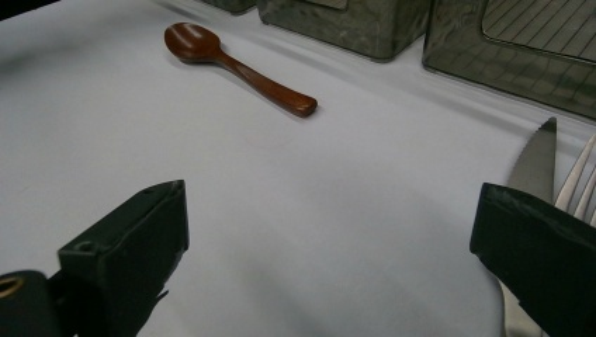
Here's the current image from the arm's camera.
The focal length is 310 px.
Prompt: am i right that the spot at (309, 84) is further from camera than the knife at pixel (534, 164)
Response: yep

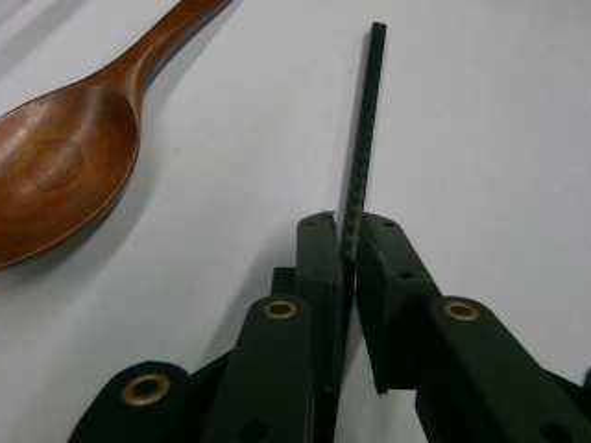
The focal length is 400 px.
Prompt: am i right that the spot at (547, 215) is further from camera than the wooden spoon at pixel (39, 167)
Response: yep

